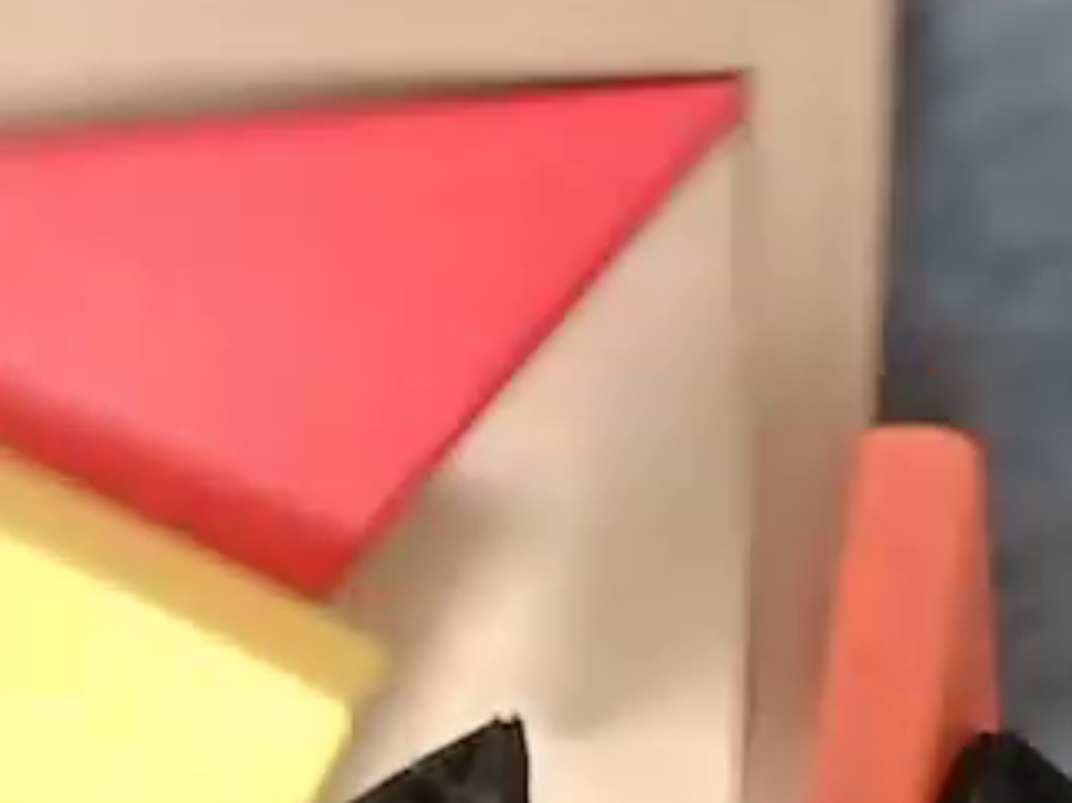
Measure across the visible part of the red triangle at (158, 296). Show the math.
Physical size: about 3.2 cm
Opposite edges: (144, 125), (178, 525)
Size in the image = sqrt((178 - 144)^2 + (525 - 125)^2) = 401 px
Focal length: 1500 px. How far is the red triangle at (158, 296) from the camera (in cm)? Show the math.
Depth = focal length * physical size / size in the image = 1500 * 3.2 / 401 = 12.0 cm
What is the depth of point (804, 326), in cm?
11.8
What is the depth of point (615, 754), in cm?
13.7
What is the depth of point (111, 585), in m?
0.118
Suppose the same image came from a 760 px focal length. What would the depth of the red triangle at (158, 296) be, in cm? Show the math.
Depth = focal length * physical size / size in the image = 760 * 3.2 / 401 = 6.1 cm
